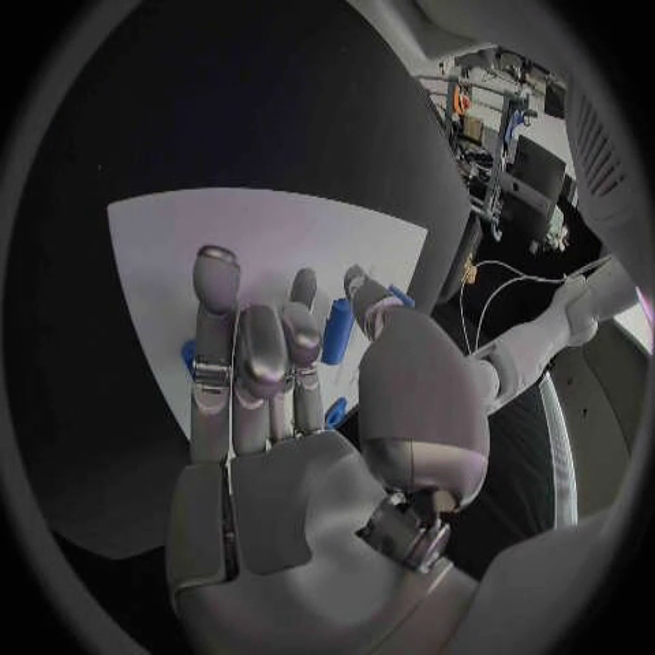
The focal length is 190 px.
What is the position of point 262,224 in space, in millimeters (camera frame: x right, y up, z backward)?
(-38, 52, -107)

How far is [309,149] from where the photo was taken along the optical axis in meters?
0.102

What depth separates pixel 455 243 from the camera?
484 mm

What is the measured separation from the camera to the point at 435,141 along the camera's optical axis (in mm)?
181

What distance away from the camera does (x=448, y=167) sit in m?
0.234

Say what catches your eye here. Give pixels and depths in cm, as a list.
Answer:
- cylinder [337, 332]: 17.1 cm
- board [232, 225]: 9.5 cm

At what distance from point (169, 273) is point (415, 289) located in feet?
1.360

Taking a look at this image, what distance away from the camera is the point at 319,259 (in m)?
0.152

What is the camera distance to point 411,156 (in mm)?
166

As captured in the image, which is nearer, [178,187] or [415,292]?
[178,187]

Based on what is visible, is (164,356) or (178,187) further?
(164,356)

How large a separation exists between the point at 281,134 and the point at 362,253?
123 mm

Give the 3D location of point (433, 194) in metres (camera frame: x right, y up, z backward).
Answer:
(0.183, 0.174, -0.239)

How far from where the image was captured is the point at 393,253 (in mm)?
227

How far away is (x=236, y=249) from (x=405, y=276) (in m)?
0.276

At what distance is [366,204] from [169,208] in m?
0.159

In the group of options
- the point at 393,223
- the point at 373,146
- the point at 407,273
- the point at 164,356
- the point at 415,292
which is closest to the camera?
the point at 164,356

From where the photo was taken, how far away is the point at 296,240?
12.9 cm
